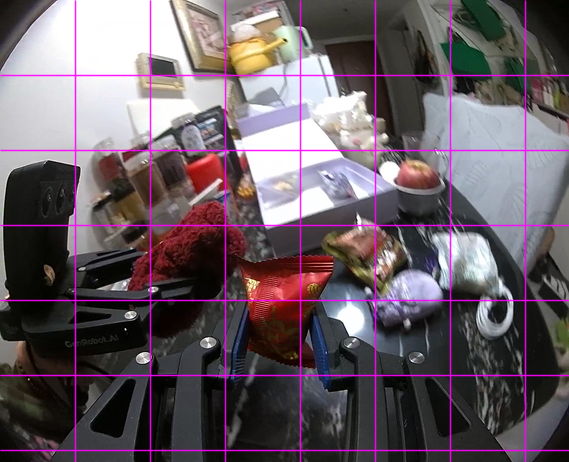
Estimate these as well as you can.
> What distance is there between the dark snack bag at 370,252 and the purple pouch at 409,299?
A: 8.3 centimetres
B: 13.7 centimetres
A
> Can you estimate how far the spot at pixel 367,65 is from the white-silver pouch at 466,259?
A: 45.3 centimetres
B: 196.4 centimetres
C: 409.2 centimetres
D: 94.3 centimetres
C
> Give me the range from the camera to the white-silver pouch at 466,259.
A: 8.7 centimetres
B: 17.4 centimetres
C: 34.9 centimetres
B
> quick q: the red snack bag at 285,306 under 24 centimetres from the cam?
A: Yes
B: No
A
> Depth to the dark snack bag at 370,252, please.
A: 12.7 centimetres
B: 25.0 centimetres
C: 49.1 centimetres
B
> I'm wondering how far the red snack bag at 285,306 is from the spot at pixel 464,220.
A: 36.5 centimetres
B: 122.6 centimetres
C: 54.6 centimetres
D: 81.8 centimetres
A
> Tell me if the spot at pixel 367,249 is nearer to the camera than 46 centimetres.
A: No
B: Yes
B
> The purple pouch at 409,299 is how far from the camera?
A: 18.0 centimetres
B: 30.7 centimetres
A
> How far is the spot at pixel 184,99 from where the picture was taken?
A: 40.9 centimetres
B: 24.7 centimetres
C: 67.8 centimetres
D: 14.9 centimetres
C
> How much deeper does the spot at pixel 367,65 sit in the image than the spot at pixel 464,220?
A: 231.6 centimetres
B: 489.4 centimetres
A
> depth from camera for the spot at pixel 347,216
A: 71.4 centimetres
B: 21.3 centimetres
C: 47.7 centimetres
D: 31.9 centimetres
D
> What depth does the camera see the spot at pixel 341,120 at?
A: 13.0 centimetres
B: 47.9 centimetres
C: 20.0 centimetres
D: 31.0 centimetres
B
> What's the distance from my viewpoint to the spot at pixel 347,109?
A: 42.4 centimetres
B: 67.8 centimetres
A
